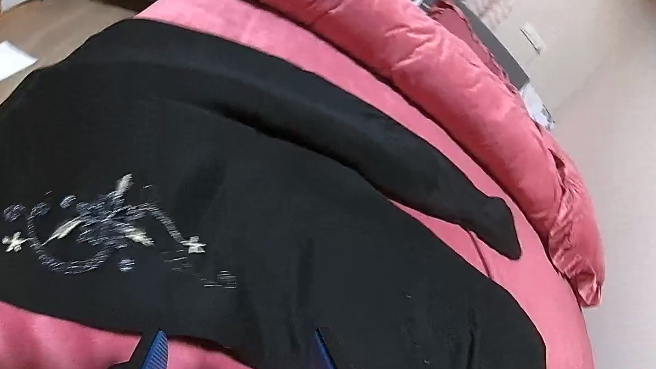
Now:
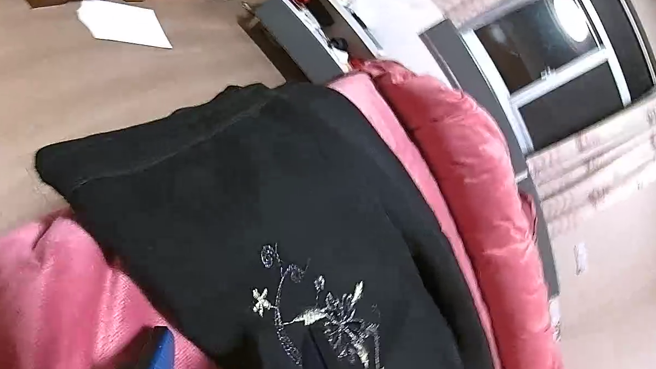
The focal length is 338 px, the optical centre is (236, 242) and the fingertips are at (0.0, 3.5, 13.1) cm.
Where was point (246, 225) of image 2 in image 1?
out of view
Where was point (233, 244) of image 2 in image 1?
out of view
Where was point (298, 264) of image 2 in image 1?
[43, 201]
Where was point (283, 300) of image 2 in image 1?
[38, 231]
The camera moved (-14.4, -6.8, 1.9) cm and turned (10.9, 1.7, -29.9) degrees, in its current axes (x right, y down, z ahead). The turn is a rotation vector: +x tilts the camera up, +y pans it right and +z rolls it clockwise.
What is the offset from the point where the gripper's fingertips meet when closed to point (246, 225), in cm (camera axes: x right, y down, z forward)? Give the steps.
Same point in image 1: out of view, so can't triangulate
Depth by eye ~ 16.9 cm
Right of the camera = (x - centre x) * depth / focal length = (246 - 236) * 16.9 / 338 = 0.5 cm
Down from the camera = (y - centre y) * depth / focal length = (225 - 242) * 16.9 / 338 = -0.8 cm
From the fingertips = (right, down, depth) - fingertips = (0.5, -0.8, 16.9) - (0.0, 3.5, 13.1) = (0.5, -4.3, 3.8) cm
Between the fingers? no
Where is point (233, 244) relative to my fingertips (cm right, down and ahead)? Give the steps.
Same point in image 1: out of view, so can't triangulate
Depth by eye ~ 15.9 cm
Right of the camera = (x - centre x) * depth / focal length = (233 - 236) * 15.9 / 338 = -0.1 cm
Down from the camera = (y - centre y) * depth / focal length = (244 - 242) * 15.9 / 338 = 0.1 cm
From the fingertips = (right, down, depth) - fingertips = (-0.1, 0.1, 15.9) - (0.0, 3.5, 13.1) = (-0.1, -3.4, 2.8) cm
Between the fingers? no
